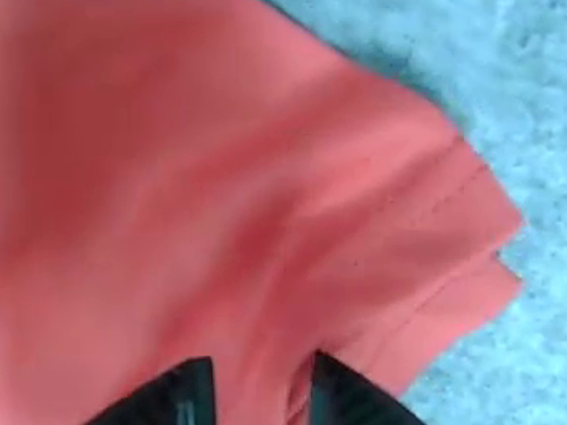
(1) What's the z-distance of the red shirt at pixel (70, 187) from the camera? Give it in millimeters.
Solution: 125 mm
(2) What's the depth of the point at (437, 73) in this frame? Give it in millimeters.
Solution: 121 mm
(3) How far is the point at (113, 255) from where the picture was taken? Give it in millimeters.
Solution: 129 mm
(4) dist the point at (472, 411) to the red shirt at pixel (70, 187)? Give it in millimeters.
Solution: 94 mm
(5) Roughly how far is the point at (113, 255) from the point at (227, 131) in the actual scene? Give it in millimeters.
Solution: 31 mm
